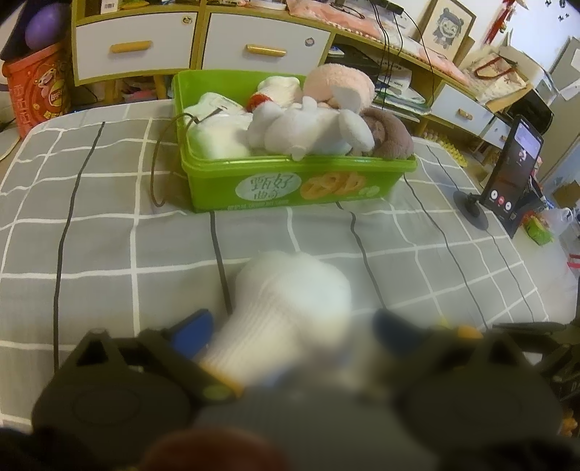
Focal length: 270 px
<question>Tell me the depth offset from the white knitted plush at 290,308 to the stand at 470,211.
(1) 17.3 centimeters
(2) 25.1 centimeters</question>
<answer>(2)</answer>
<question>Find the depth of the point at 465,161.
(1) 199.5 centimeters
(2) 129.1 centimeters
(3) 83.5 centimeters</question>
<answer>(2)</answer>
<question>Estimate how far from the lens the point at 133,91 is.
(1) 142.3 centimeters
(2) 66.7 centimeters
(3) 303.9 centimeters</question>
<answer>(2)</answer>
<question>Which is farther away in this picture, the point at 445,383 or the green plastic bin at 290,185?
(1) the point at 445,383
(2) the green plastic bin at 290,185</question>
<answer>(2)</answer>
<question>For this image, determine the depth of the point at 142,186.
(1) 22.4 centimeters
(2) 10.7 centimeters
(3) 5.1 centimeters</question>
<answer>(1)</answer>
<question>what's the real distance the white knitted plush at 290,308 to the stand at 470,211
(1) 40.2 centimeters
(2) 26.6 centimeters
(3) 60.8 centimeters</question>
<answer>(1)</answer>
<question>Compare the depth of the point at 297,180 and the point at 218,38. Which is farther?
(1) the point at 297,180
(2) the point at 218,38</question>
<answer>(2)</answer>
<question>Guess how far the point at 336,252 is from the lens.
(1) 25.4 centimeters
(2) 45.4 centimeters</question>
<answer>(1)</answer>
